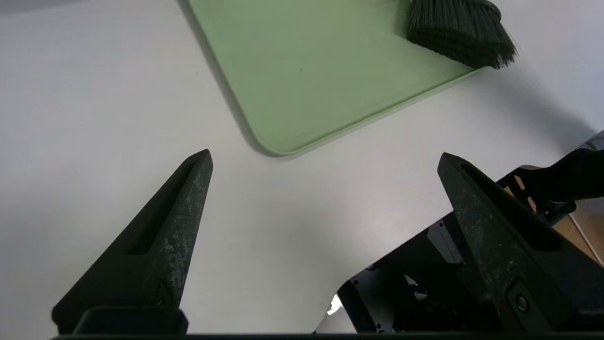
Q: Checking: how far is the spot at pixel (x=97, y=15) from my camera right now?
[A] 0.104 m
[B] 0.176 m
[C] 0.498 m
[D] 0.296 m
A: D
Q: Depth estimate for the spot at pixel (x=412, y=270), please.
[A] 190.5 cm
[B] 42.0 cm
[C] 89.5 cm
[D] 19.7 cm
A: B
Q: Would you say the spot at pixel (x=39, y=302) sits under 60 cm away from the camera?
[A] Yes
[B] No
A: A
